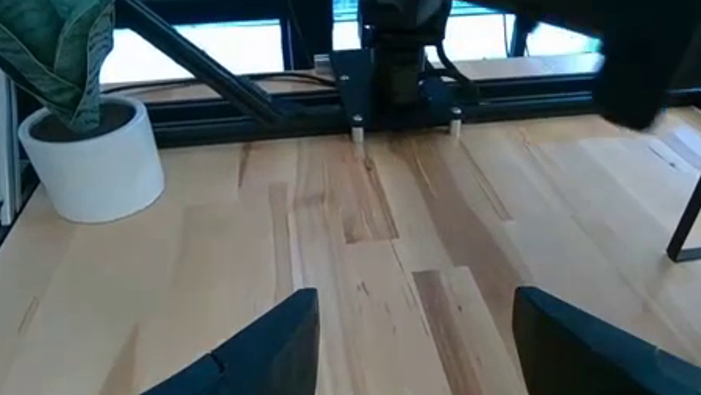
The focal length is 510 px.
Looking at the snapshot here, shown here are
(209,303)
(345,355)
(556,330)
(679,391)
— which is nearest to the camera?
(679,391)

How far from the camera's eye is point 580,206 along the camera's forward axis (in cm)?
43.8

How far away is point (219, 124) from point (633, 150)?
436 millimetres

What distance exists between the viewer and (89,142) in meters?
0.405

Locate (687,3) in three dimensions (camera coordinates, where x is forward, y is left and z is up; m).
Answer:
(0.166, -0.113, 0.065)

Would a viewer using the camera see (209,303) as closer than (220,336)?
No

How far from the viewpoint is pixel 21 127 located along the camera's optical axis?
420mm

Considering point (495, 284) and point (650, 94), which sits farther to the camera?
point (495, 284)

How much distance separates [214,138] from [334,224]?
19.4 cm

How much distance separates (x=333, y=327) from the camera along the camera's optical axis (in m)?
0.338

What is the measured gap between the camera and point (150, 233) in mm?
424

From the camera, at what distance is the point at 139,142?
43.6 cm

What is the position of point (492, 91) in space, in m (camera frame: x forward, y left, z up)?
(0.602, -0.170, 0.126)

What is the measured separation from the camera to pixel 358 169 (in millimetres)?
498

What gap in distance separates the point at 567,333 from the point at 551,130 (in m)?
0.520

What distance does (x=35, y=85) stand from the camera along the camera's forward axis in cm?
38.2

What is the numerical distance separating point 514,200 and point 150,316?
312 millimetres

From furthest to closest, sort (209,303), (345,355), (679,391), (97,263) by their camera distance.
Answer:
(97,263)
(209,303)
(345,355)
(679,391)

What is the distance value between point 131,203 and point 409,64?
29.9 centimetres

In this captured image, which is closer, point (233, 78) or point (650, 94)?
point (650, 94)

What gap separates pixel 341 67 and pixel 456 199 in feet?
0.850

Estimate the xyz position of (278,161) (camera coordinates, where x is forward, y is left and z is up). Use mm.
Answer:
(514, 71, 35)

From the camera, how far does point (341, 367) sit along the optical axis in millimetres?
311
